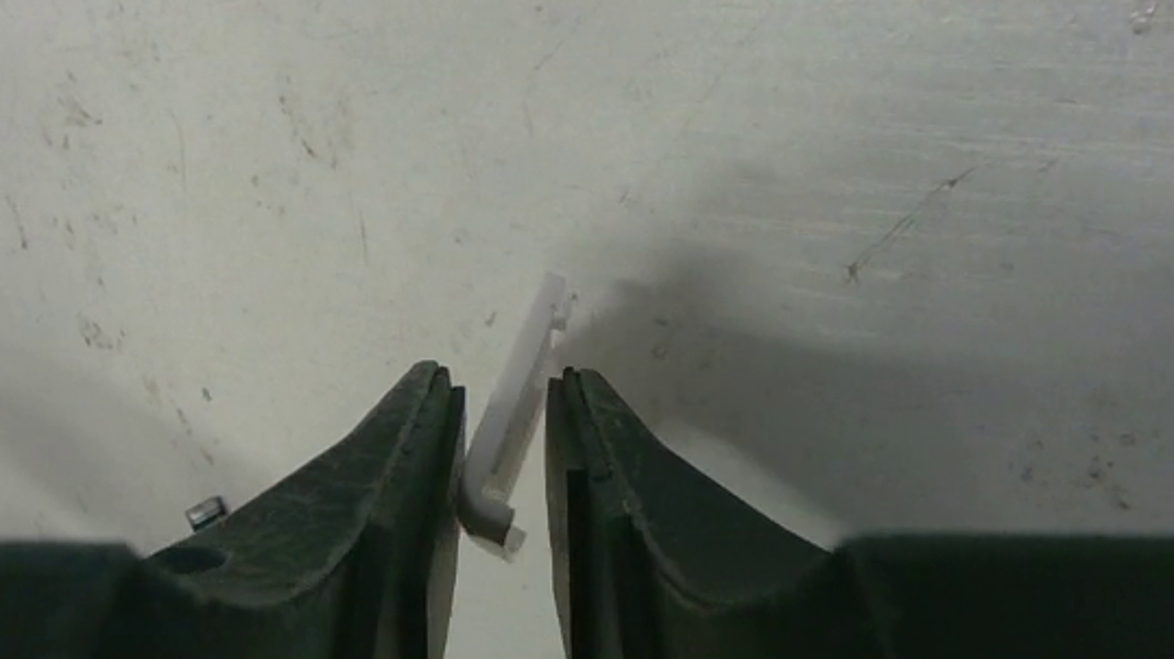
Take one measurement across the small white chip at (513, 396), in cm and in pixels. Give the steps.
Real size ≈ 3.8 cm
Edge pixels: (485, 541), (532, 303)
Size in the image = √((532 − 485)² + (541 − 303)²) = 243 px
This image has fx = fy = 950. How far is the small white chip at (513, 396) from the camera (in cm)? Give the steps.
Depth = focal length × real size ÷ size in the image = 950 × 3.8 ÷ 243 = 14.9 cm
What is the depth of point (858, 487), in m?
0.134
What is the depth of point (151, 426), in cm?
29.2
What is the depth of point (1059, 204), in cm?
10.7
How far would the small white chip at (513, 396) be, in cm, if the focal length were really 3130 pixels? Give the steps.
Depth = focal length × real size ÷ size in the image = 3130 × 3.8 ÷ 243 = 48.9 cm
